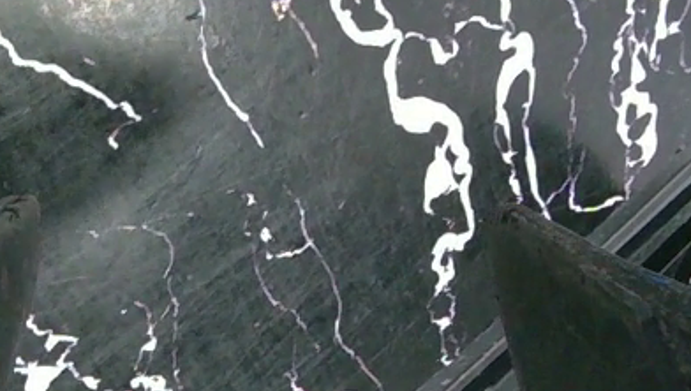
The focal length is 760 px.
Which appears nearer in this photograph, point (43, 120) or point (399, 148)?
point (43, 120)

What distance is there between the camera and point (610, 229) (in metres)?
0.345

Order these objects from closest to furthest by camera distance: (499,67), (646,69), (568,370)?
(568,370) < (499,67) < (646,69)

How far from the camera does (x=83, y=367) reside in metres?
0.199

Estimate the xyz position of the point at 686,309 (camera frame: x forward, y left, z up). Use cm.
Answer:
(9.7, -4.1, -1.3)

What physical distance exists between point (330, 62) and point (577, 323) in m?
0.121

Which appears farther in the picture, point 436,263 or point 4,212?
point 436,263

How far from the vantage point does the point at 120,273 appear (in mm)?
196

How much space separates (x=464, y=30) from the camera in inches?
9.68

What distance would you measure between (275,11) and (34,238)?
8.7 centimetres

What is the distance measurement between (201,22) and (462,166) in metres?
0.116

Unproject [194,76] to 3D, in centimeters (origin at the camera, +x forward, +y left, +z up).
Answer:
(19.0, 3.9, 3.0)

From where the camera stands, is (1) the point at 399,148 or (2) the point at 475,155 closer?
(1) the point at 399,148

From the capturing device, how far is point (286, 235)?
228mm

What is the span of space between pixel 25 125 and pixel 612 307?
0.419 feet

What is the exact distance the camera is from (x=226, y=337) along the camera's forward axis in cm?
22.7

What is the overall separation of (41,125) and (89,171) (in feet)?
0.056

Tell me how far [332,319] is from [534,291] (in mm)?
129

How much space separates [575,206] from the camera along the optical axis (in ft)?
1.051

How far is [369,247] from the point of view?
25.2 cm

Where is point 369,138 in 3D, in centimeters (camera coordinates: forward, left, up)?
(23.5, -0.7, 1.8)

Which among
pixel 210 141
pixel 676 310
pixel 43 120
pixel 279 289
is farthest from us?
pixel 279 289

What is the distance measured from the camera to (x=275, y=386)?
247mm
